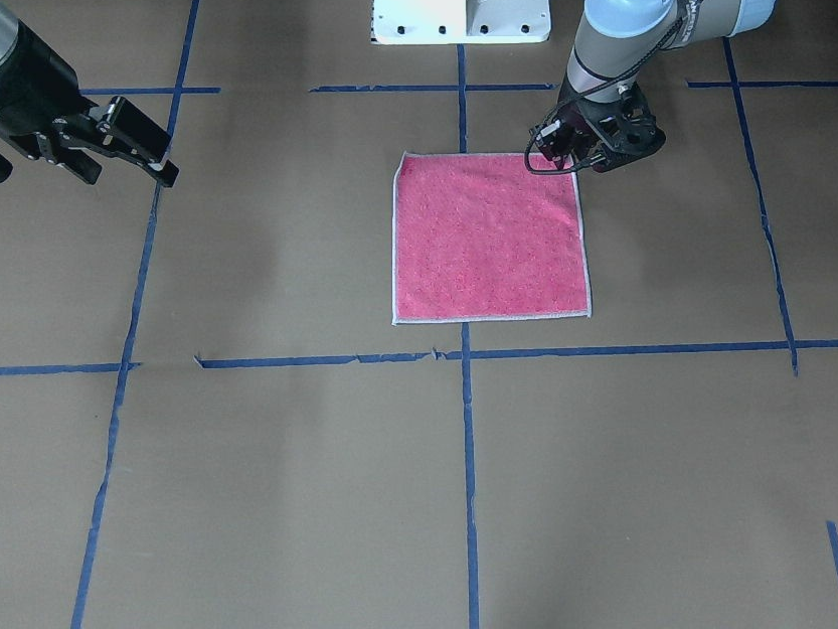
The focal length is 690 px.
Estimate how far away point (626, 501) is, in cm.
77.4
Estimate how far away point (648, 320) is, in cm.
86.3
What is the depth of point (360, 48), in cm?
101.8
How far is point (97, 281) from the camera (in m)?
0.850
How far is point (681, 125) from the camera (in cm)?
98.7
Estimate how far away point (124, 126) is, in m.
0.568
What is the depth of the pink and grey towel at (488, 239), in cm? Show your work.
Physical span ≈ 24.9 cm
Endpoints: (392, 239), (585, 239)
Span in pixels = 585 − 392 = 193 px
Distance = focal length × physical span ÷ span in pixels = 690 × 24.9 ÷ 193 = 89.0 cm
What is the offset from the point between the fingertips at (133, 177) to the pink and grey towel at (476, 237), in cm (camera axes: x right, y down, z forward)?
31.7, 4.5, 22.7
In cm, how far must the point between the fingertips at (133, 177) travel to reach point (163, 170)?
6.1
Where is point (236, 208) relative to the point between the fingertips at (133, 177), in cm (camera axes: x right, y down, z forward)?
0.7, 0.9, 23.2
